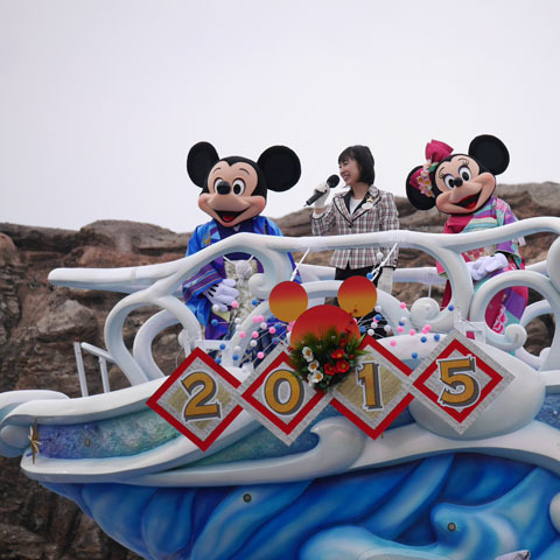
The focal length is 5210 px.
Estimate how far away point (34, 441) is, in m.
32.762
